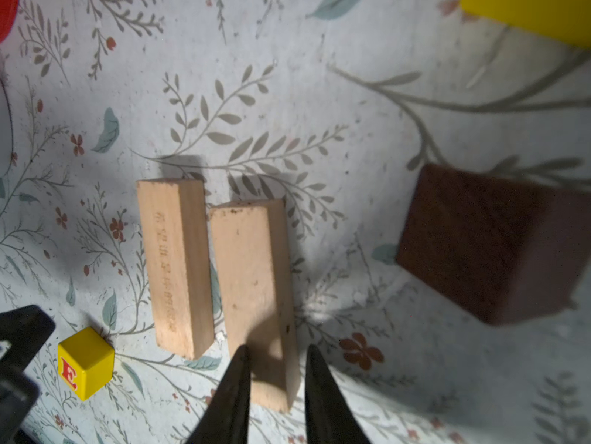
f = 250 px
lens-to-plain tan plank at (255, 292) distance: 8.8 cm
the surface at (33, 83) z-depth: 13.4 cm
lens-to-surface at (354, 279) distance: 8.8 cm
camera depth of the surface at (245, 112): 9.0 cm
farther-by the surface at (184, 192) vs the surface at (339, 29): 2.0 cm
